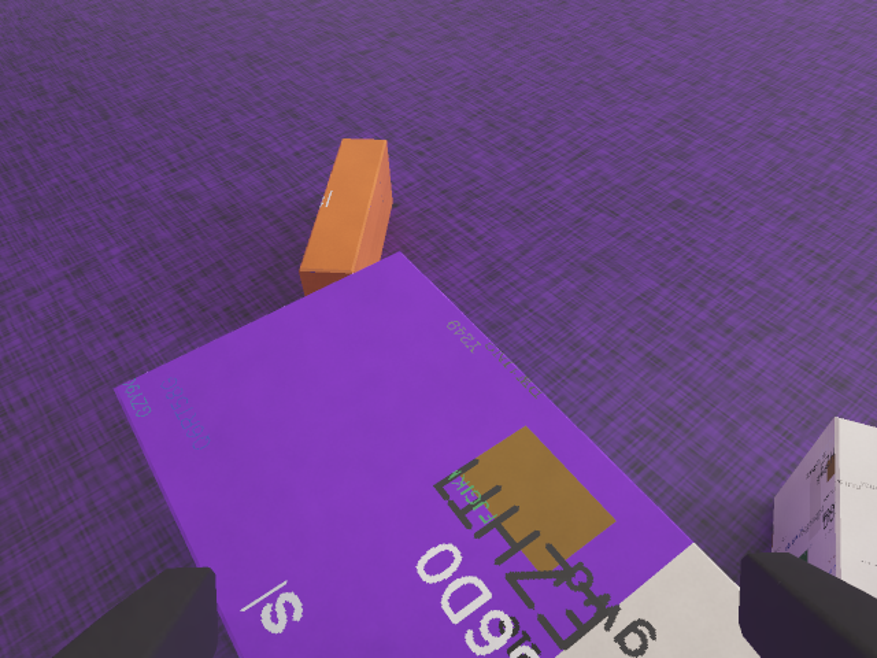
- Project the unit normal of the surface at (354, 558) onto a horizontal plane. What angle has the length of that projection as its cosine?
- around 90°
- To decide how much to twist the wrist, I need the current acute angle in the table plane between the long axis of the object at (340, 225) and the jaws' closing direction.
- around 83°
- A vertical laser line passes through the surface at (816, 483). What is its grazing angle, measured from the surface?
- around 0°
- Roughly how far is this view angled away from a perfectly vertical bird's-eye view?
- around 41°
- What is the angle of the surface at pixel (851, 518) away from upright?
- around 90°
